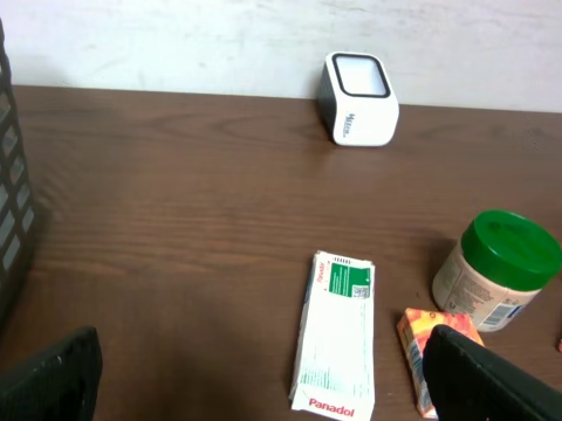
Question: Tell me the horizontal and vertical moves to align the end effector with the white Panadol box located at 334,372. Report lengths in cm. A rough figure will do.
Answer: 5 centimetres to the right / 14 centimetres down.

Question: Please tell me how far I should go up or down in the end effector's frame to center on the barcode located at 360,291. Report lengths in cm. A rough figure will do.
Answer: 12 centimetres down.

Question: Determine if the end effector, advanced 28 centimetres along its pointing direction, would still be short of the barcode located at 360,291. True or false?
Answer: False.

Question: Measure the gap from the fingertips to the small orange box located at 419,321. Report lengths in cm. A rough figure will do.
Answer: ~23 centimetres.

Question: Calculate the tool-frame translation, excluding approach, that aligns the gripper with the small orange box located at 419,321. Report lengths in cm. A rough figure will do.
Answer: 12 centimetres to the right / 13 centimetres down.

